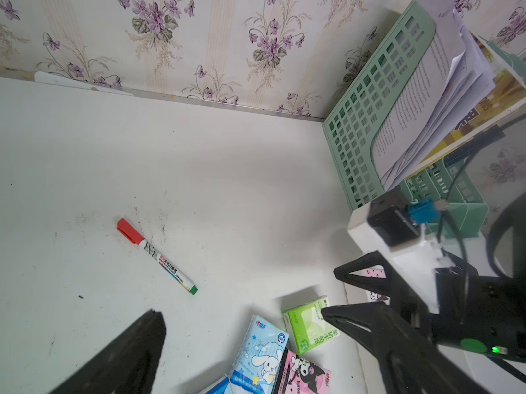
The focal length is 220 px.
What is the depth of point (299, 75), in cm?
51.5
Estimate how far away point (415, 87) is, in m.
0.351
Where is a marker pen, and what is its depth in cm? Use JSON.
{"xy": [126, 229], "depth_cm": 30.9}
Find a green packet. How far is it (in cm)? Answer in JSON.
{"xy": [305, 322], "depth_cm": 32.5}
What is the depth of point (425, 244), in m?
0.169
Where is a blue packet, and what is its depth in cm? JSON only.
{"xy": [257, 363], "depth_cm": 27.8}
